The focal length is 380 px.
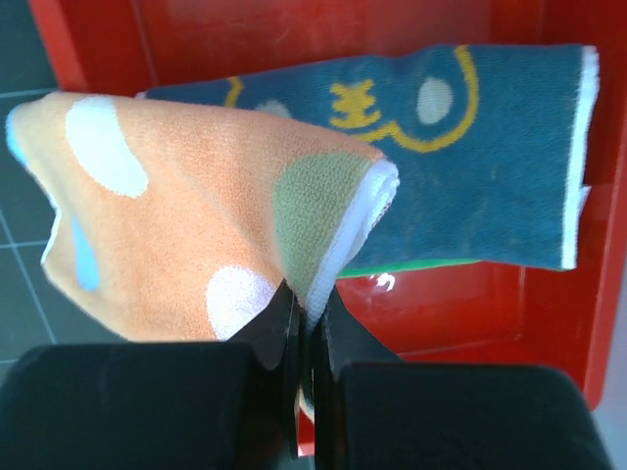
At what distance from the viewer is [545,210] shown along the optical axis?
0.715 ft

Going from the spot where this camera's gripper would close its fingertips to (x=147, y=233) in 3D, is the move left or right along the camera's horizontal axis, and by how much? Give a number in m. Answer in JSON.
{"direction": "left", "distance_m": 0.076}

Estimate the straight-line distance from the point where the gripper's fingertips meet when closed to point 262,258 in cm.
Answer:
2.0

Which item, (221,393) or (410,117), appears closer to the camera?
(221,393)

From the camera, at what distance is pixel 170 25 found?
24.5 cm

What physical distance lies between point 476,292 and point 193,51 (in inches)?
11.26

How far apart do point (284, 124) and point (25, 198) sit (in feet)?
0.856

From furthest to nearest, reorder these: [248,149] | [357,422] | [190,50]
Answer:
[190,50] → [248,149] → [357,422]

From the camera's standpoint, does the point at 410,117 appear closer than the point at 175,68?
Yes

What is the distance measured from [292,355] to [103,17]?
0.743ft

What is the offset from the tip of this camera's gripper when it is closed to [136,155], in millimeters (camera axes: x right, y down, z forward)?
(-73, -52, 14)

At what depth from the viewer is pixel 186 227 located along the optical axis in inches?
6.76

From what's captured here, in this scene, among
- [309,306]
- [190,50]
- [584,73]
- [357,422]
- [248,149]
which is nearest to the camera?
[357,422]

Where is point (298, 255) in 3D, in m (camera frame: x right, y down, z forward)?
(-0.005, 0.006, 0.117)

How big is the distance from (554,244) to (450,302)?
121 millimetres

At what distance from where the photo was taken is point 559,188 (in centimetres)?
20.9

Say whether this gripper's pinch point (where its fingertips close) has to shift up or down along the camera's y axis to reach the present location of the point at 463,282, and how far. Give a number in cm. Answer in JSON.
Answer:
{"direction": "down", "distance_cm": 2.2}

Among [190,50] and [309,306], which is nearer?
[309,306]

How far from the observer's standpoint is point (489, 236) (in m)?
0.243

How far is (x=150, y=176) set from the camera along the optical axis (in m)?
0.167

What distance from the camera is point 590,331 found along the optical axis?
0.256 m

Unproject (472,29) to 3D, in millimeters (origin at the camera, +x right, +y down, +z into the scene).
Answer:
(103, -133, 247)

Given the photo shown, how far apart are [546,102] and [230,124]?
6.46 inches

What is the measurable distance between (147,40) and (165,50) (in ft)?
0.039

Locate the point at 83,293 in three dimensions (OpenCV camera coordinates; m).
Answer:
(-0.122, 0.031, 0.200)

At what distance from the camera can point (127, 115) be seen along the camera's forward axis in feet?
0.521

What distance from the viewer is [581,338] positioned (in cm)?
26.5
